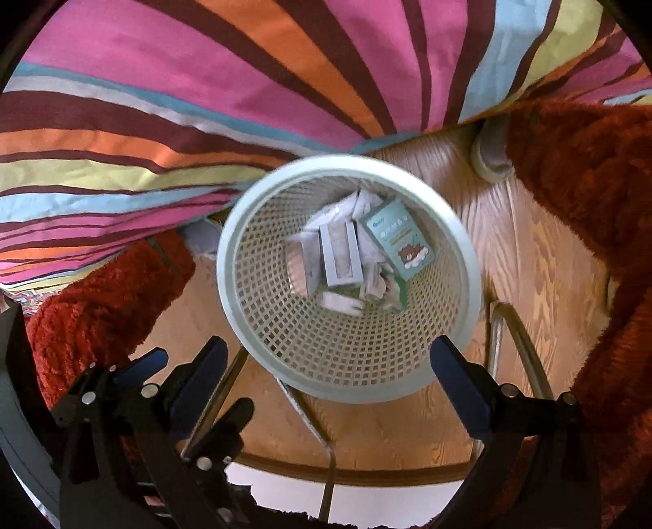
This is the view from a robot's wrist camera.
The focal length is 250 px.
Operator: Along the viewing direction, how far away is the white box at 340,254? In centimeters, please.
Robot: 32.6 centimeters
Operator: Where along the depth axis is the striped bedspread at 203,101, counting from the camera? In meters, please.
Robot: 0.080 meters
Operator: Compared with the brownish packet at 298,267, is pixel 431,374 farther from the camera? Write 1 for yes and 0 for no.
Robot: 0
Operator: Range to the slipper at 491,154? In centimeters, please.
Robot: 28.4 centimeters
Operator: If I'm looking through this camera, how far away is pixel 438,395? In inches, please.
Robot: 19.4 inches
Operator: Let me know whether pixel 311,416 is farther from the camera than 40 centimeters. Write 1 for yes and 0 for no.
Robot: 1
